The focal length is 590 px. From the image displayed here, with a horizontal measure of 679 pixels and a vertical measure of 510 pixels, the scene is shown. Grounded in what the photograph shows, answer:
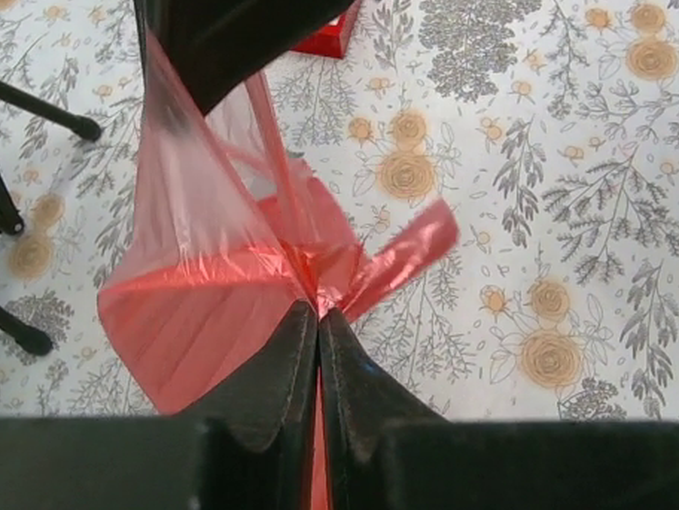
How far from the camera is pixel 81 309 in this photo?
454mm

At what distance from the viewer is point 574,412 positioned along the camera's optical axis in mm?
394

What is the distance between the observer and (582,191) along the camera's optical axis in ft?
1.451

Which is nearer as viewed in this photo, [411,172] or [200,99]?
[200,99]

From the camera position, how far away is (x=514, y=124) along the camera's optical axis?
1.527ft

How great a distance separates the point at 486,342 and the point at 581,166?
0.156 meters

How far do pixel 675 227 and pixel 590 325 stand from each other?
3.90 inches

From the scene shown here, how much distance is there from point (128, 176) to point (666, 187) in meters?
0.424

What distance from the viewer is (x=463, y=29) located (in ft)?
1.635

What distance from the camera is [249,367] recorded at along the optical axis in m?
0.099

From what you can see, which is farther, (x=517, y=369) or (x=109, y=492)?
(x=517, y=369)

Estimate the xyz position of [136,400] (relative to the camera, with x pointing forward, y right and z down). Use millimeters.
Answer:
(426, -150, 107)

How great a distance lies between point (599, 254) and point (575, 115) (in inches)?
4.54

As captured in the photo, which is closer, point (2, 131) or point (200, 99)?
point (200, 99)

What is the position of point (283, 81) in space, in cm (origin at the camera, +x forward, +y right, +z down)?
(50.1, -4.8, -15.0)

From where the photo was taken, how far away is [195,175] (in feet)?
0.538

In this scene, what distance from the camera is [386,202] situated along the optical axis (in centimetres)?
45.6

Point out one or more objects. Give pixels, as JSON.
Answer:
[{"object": "red film", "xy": [210, 287]}]
